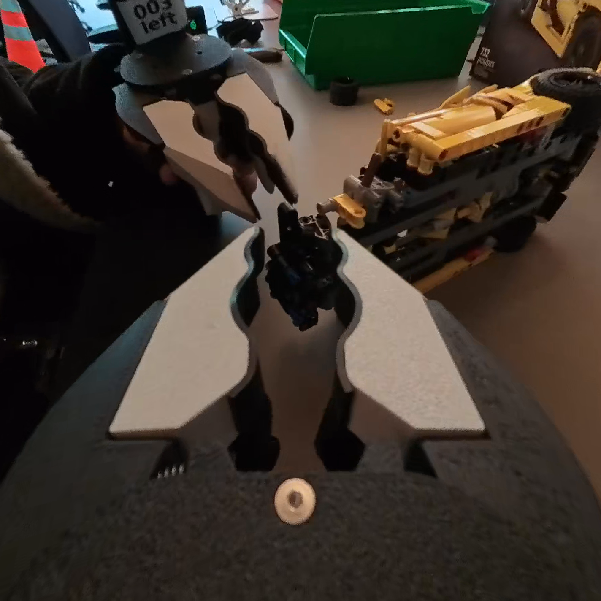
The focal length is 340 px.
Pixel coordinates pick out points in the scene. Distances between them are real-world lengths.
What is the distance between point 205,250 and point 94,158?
0.471ft

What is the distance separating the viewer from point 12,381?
0.781 ft

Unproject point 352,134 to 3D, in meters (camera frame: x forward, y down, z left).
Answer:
(0.420, -0.219, -0.068)

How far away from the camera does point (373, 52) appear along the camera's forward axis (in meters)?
0.49

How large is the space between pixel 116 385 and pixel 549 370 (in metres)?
0.24

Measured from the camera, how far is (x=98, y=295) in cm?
23.0

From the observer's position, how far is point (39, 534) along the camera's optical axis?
2.11 inches

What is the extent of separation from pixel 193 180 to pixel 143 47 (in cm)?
12.5

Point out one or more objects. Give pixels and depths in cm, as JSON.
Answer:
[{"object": "green bin", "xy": [378, 37], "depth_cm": 47.3}, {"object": "assembly", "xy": [299, 274], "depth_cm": 16.5}]

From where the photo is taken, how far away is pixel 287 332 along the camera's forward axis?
0.23 metres

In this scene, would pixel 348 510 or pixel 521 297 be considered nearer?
pixel 348 510

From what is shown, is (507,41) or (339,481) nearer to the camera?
(339,481)

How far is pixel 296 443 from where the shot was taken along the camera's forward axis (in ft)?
0.62

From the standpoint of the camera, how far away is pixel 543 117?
0.572 feet

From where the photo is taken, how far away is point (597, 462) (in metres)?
0.18

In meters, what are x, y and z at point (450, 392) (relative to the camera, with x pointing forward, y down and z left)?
(0.072, 0.018, -0.031)

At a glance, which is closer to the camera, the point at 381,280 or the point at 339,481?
the point at 339,481

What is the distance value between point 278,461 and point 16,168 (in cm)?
25.2
